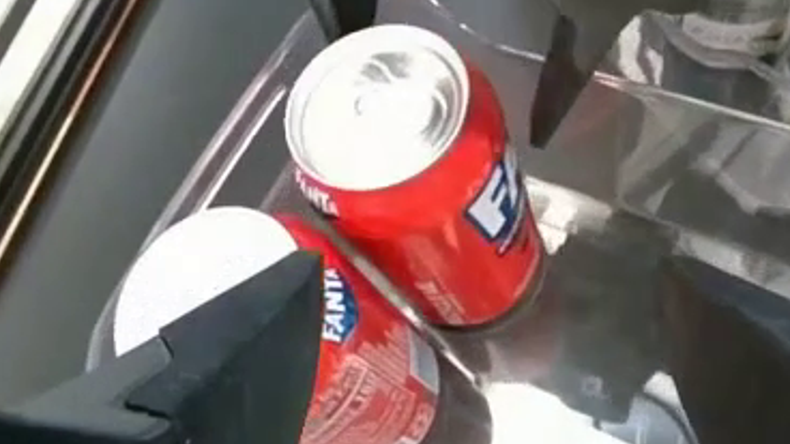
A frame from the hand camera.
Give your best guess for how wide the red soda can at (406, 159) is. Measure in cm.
That'd be about 5.6 cm.

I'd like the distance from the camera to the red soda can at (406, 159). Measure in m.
Looks like 0.180 m.

